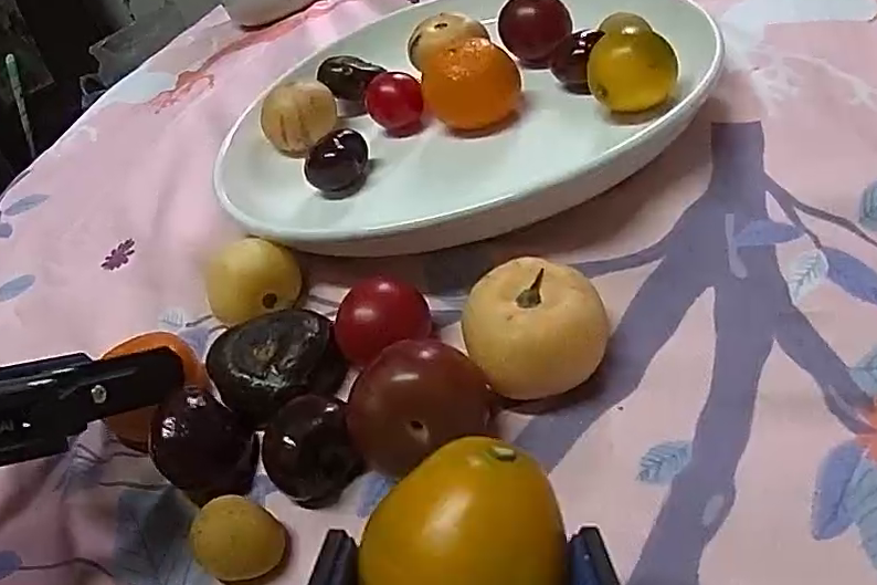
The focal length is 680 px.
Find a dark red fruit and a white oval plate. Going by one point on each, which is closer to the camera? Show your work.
Dark red fruit: at (380, 310), depth ≈ 22.1 cm
White oval plate: at (435, 190), depth ≈ 29.1 cm
Compare the depths: 22.1 < 29.1
Closer: dark red fruit
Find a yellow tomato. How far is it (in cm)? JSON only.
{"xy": [466, 544], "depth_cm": 10.7}
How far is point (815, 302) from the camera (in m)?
0.19
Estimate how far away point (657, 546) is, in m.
0.16
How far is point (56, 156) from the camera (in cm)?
53.5
